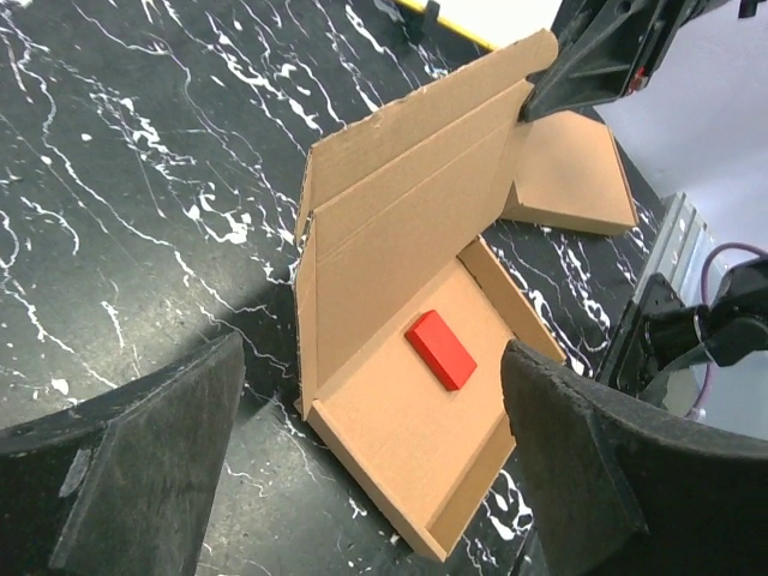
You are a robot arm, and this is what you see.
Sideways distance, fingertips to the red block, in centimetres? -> 4.2 to the right
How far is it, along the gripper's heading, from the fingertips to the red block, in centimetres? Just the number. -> 11.9
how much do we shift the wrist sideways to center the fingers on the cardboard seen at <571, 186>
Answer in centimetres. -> 20.4 to the right
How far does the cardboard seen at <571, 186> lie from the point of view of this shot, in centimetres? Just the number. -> 48.9
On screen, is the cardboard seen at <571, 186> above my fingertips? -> yes
